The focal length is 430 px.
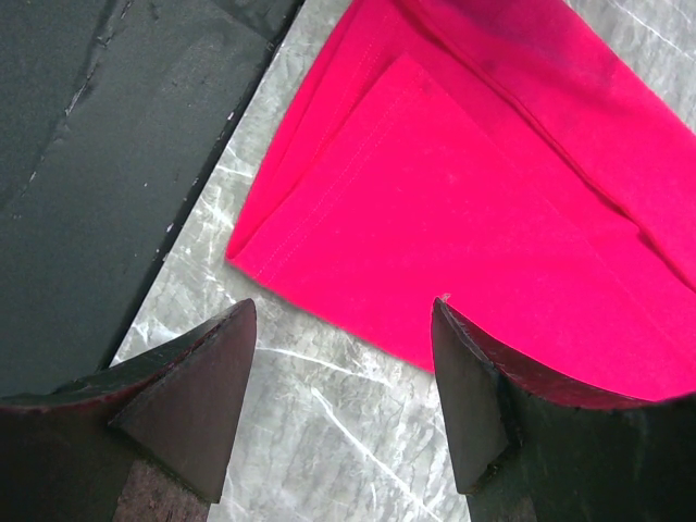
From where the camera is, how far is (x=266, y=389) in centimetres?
23.9

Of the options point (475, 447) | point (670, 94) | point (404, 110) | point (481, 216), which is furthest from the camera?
point (670, 94)

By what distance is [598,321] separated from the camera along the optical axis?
0.982 ft

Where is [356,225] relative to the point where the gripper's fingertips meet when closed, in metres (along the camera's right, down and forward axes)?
(0.005, -0.037, 0.091)

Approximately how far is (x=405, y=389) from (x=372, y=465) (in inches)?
2.04

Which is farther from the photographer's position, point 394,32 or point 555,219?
point 555,219

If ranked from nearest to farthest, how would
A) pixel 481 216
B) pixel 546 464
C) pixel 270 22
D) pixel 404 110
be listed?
pixel 546 464
pixel 270 22
pixel 404 110
pixel 481 216

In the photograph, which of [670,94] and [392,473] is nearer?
[392,473]

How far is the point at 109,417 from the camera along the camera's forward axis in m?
0.064

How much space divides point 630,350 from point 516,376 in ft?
0.950

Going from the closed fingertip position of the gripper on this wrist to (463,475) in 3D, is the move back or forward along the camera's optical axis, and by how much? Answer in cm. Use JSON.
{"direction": "back", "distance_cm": 4.5}

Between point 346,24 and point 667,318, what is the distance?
30.8 centimetres

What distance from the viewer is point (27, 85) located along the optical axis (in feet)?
0.607

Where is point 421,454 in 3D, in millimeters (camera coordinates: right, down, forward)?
(42, 126, 275)

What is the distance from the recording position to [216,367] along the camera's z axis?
0.110m

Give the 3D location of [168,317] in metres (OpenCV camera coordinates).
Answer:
(-0.097, 0.030, 0.219)

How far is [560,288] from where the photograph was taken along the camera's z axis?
0.287 meters

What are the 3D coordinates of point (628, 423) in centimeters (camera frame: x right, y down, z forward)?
(2.8, 1.7, 4.3)

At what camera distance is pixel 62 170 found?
0.637ft

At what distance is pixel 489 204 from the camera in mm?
264

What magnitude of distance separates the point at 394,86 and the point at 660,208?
0.217 meters

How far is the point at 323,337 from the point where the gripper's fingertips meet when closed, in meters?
0.101

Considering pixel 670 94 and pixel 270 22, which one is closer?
pixel 270 22

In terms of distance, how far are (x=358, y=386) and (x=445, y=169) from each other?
13.9cm

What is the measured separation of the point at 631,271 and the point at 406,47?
0.724ft

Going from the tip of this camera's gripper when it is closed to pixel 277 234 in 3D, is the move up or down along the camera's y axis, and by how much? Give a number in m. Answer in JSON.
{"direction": "up", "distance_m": 0.031}

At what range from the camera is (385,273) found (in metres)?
0.249
